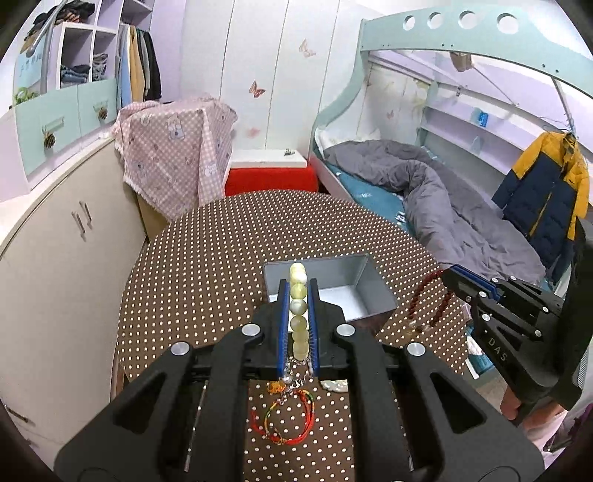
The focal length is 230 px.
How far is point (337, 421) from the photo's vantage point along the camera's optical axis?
0.175m

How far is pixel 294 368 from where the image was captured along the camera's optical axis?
0.226 meters

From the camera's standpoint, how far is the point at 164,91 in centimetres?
117.2

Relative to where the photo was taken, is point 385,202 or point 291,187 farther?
point 291,187

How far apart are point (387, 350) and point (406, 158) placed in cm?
174.8

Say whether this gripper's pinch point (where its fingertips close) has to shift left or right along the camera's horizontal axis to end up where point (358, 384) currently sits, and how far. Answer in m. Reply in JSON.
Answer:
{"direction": "right", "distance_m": 0.017}

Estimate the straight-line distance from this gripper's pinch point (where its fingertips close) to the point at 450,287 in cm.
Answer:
14.4

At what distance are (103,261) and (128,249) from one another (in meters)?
0.264

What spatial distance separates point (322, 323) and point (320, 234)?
0.356 meters

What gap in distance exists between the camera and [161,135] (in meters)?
0.868

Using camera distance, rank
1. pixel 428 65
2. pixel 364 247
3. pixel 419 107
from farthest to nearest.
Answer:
1. pixel 419 107
2. pixel 428 65
3. pixel 364 247

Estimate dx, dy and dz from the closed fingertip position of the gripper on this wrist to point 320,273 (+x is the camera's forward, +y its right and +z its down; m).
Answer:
(0.167, 0.030, 0.023)

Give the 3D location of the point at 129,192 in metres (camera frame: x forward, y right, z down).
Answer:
(0.950, -0.879, -0.191)

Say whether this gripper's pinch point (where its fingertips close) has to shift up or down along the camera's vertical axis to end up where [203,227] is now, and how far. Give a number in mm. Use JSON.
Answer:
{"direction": "up", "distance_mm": 38}

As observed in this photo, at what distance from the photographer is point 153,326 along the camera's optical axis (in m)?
0.232

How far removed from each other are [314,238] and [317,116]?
1.582 m

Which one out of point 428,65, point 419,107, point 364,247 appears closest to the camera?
point 364,247

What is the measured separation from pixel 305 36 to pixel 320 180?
1166 millimetres

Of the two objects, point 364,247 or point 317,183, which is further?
point 317,183

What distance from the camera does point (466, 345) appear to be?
9.95 inches

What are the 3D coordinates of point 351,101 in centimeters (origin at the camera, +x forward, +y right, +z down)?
(164.6, 44.3, -105.4)

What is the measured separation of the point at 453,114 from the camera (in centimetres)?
148.0

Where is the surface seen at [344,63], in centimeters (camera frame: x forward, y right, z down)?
(144.8, 37.5, -132.2)

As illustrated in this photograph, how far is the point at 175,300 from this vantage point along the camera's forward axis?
272 mm

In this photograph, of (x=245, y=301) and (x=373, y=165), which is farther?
(x=373, y=165)

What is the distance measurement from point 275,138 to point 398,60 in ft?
4.294

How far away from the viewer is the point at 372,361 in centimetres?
6.0
